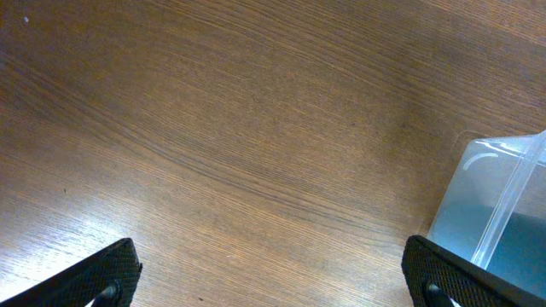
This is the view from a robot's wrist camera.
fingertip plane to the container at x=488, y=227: 95 millimetres
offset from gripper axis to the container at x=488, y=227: 167 millimetres to the right / 72 millimetres down
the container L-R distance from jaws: 167 millimetres to the right
